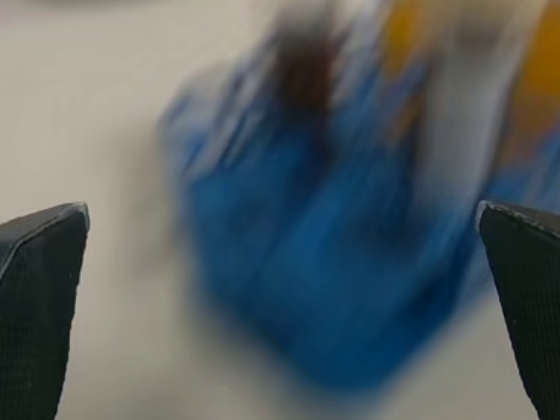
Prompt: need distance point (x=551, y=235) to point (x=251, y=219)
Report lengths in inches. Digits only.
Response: 5.3

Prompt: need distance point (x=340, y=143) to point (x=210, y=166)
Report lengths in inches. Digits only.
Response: 2.0

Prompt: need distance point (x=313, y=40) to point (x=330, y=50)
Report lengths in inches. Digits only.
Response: 0.3

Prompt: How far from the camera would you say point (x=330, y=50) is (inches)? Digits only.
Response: 8.6

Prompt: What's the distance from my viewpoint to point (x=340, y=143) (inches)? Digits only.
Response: 9.2

